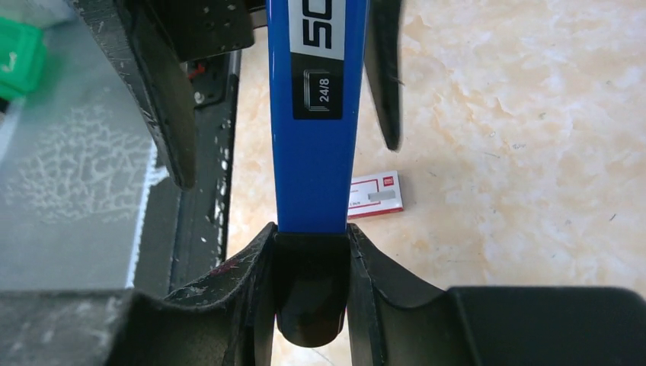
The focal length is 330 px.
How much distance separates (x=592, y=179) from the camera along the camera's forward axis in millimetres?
276

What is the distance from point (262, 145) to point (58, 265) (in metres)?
0.325

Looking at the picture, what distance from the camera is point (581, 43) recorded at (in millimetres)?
320

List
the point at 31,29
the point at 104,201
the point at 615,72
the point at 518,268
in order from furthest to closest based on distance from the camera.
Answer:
1. the point at 31,29
2. the point at 104,201
3. the point at 615,72
4. the point at 518,268

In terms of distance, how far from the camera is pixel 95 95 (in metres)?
0.556

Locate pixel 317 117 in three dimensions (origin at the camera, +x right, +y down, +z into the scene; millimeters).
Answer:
(-2, -20, 97)

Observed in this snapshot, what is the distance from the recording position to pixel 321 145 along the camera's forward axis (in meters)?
0.101

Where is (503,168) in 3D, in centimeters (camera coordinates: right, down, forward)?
(16.7, -1.6, 30.3)

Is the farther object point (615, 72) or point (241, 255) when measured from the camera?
point (615, 72)

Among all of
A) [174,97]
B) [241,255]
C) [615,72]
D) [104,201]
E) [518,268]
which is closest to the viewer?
[241,255]

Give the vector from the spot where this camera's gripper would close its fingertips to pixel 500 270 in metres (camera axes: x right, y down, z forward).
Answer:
(0.152, 0.051, 0.125)

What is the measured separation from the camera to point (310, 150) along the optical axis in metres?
0.102

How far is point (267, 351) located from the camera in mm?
113

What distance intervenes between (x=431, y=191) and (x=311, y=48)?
0.844 feet

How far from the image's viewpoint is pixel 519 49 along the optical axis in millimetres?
340

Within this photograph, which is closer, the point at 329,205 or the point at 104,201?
the point at 329,205

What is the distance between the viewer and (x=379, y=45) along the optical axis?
0.123 meters

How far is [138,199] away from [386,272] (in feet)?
1.419

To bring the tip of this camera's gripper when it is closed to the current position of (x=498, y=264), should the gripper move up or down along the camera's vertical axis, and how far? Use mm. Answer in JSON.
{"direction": "down", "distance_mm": 46}

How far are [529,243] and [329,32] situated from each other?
27.0 centimetres

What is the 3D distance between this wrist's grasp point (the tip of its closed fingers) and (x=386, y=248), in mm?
179

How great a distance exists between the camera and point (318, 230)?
0.116m

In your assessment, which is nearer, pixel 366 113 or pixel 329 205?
pixel 329 205

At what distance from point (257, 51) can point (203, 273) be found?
31.2 centimetres

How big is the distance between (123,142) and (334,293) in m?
0.485

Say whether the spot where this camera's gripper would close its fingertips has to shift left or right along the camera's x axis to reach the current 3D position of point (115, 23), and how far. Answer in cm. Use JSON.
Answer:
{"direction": "left", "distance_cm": 7.0}

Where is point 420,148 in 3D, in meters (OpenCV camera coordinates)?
(0.100, -0.038, 0.337)
